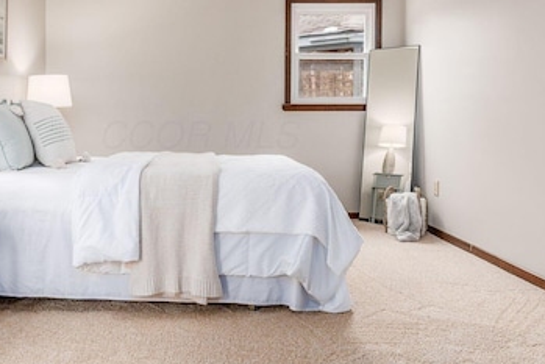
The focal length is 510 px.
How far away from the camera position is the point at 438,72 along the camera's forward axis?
14.5 ft

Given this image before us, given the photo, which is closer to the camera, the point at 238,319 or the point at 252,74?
the point at 238,319

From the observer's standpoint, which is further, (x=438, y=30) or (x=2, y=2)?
(x=438, y=30)

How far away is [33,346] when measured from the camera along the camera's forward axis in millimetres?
2098

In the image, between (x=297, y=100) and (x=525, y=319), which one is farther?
(x=297, y=100)

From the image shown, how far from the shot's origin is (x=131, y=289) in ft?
8.14

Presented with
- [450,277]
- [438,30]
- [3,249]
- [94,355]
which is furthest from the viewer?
[438,30]

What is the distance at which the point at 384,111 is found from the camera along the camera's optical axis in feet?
16.0

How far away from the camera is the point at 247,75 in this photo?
15.8 feet

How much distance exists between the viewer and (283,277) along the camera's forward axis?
2630 mm

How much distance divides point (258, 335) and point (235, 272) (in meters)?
0.34

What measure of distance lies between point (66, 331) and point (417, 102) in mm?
3627

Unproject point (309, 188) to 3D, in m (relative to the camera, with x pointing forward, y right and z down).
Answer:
(2.56, 0.17, 0.02)

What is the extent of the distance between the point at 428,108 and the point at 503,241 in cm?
143

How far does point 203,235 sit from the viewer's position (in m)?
2.48

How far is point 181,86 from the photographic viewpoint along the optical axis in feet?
15.6

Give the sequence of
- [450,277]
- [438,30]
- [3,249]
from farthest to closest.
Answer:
1. [438,30]
2. [450,277]
3. [3,249]

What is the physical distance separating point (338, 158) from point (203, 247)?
2785mm

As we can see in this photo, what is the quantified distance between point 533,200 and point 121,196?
7.94 feet

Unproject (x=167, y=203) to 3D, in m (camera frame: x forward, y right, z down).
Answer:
(2.46, -0.51, 0.10)

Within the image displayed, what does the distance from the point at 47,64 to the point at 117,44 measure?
702mm

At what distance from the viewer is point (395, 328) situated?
2504 millimetres

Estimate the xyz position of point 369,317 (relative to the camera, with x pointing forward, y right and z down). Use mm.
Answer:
(2620, 445, 639)
